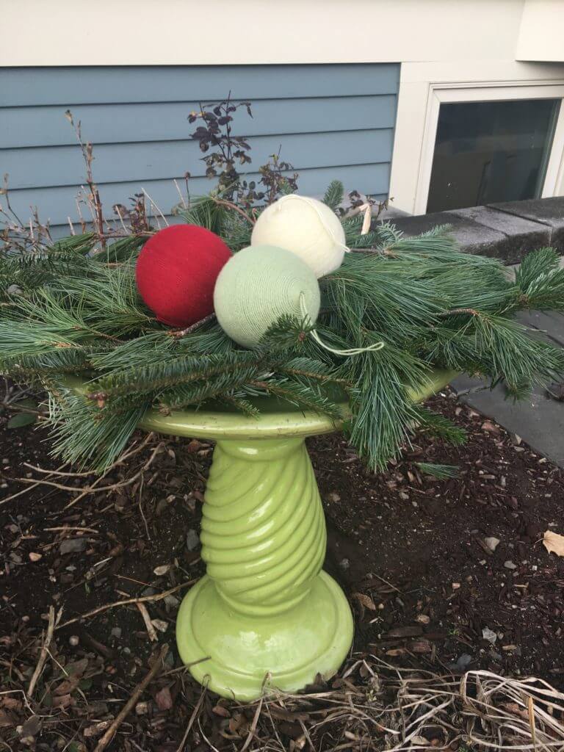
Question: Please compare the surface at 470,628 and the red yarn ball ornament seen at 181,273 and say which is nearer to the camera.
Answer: The red yarn ball ornament seen at 181,273.

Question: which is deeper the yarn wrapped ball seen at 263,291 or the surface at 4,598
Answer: The surface at 4,598.

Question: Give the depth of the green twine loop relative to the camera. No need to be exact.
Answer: 1.2 m.

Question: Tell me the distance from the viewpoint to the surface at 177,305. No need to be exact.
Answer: 1.3 m.

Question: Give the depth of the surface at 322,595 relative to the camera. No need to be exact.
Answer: 1.7 m.

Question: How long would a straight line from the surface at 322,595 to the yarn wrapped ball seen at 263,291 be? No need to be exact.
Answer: 0.8 m.

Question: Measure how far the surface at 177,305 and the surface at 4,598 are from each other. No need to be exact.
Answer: 0.9 m.

